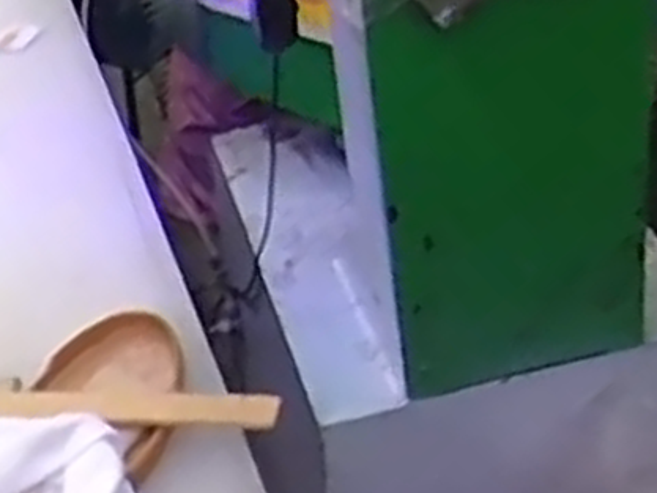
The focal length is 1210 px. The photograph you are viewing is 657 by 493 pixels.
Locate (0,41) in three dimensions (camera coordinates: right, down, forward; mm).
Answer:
(-330, -206, 1199)

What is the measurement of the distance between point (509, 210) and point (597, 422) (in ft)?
0.51

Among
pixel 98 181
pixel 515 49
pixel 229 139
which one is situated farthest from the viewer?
pixel 229 139

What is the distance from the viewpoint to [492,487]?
33.43 inches

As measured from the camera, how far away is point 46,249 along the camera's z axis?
2.899ft

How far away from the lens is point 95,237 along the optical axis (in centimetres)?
87.3

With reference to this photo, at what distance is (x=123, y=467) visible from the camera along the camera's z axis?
60.9 cm

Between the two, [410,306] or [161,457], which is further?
[410,306]

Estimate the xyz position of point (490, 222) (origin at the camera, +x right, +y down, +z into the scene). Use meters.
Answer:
(0.102, -0.015, 0.768)

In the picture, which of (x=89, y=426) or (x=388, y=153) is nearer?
(x=89, y=426)

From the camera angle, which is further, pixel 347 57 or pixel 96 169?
pixel 96 169

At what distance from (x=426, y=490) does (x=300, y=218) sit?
0.914 ft

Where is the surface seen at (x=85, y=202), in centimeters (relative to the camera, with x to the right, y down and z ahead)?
(-18.3, -3.3, 89.9)

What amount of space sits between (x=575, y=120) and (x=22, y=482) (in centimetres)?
39.9

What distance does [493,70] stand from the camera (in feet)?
2.37

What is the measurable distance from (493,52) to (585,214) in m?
0.13

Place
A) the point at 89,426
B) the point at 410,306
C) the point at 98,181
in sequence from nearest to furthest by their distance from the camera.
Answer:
the point at 89,426, the point at 410,306, the point at 98,181

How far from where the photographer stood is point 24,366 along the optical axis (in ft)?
2.70

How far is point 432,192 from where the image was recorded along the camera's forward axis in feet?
2.46

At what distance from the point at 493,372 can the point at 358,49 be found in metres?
0.25

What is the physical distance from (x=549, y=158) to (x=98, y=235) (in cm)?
32.8

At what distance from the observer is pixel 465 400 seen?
2.651ft

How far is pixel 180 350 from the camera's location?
2.384 feet
